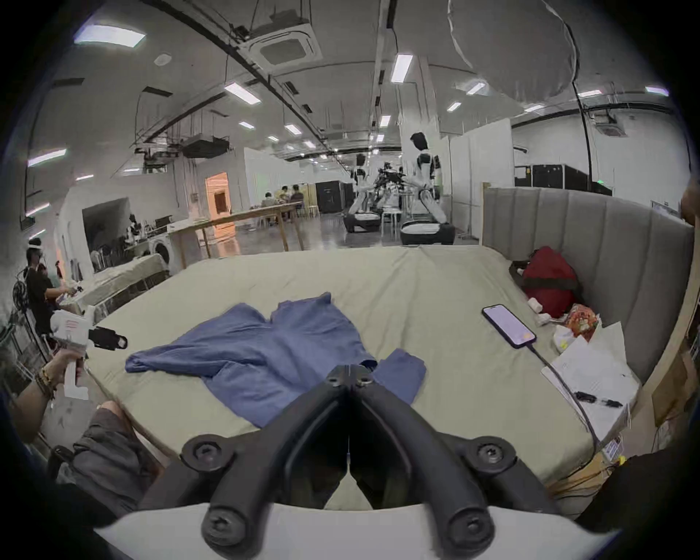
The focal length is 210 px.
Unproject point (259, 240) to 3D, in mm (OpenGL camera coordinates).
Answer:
(-2288, 1004, -4840)

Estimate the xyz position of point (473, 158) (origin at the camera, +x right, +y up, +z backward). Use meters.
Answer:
(1.904, 1.869, -2.454)

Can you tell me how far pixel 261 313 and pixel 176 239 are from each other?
2643mm

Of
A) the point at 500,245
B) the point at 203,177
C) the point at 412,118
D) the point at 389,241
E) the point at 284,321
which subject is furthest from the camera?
the point at 203,177

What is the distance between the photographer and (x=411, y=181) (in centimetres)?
216.3

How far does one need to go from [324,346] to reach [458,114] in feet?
31.550

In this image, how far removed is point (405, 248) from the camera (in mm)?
1101

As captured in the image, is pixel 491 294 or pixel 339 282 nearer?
pixel 491 294

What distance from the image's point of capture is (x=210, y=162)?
18.906ft

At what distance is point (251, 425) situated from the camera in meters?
0.246

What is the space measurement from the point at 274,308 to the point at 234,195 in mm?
7649

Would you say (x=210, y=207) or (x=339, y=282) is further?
(x=210, y=207)

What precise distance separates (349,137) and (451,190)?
625.2 centimetres

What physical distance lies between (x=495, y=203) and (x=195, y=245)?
136.56 inches

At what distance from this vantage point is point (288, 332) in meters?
0.448

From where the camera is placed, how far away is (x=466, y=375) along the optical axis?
0.311 metres

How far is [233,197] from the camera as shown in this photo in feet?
20.880

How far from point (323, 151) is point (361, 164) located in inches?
206.49

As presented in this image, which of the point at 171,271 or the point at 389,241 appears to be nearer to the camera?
the point at 171,271

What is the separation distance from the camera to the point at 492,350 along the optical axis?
1.154 feet

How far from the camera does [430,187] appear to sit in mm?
2309

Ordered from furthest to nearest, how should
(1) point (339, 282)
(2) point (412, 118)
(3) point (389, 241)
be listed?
(2) point (412, 118) → (3) point (389, 241) → (1) point (339, 282)

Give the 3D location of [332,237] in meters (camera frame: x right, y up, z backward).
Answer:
(-0.350, 0.849, -4.005)
